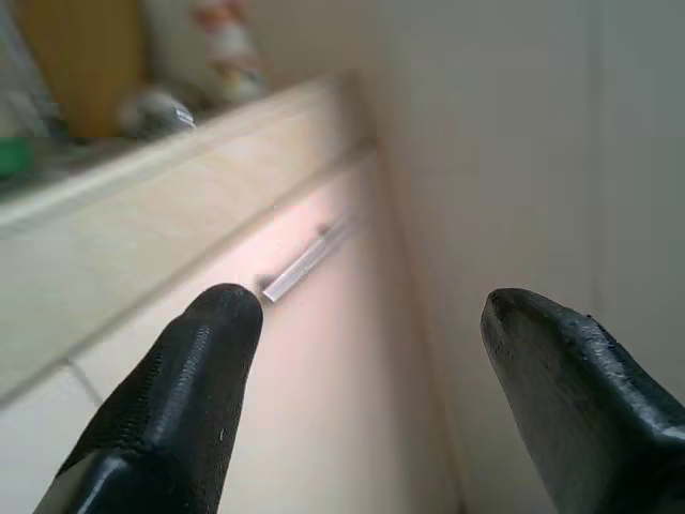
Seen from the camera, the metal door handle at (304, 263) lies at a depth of 0.352 metres.
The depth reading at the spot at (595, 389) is 0.063 metres.
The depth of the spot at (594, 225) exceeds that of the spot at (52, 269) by 0.238 metres.
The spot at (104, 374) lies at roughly 0.213 metres from the camera.
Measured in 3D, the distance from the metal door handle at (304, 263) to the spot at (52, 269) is 0.190 metres.
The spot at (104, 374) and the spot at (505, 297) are 0.200 metres apart.
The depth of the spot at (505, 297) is 0.094 metres.
